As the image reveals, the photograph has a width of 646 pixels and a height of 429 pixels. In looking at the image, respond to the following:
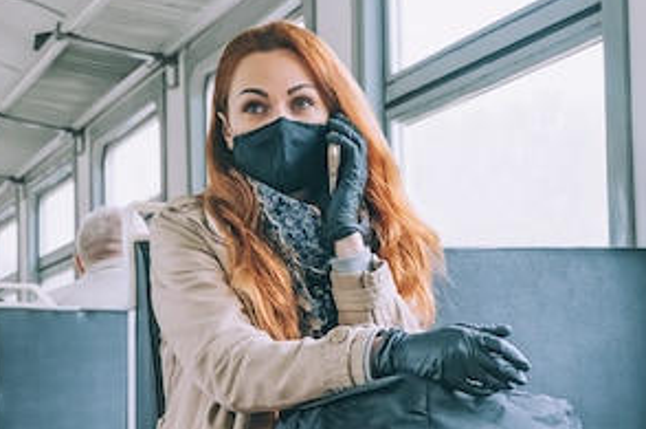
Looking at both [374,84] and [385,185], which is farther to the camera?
[374,84]

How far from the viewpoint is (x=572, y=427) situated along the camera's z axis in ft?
6.78

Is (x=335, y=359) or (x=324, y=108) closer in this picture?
(x=335, y=359)

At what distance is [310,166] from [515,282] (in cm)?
68

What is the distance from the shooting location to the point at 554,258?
302cm

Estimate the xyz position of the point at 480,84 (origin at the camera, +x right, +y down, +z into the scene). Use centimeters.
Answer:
(40, -33, 417)

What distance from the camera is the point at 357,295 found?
89.7 inches

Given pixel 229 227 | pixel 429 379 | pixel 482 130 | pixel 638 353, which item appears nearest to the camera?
pixel 429 379

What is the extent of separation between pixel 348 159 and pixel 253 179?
0.49 ft

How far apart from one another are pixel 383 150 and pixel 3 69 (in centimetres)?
637

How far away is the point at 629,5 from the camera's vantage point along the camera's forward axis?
11.2ft

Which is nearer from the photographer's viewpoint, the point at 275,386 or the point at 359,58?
the point at 275,386

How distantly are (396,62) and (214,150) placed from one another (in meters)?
2.37

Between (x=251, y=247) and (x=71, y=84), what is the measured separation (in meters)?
5.29

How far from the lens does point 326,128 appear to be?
244 centimetres

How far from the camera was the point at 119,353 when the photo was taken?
4.38 meters

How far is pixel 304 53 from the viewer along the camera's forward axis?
2441mm

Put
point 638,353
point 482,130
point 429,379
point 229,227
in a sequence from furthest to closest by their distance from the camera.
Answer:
1. point 482,130
2. point 638,353
3. point 229,227
4. point 429,379

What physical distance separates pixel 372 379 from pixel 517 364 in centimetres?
20

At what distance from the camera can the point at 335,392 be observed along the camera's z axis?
2.02 metres

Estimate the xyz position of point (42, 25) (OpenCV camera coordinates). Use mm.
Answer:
(-1349, -913, 7611)

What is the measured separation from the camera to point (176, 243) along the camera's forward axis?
2.35 metres

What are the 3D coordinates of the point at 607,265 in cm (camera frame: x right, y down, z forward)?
(54, 10, 309)
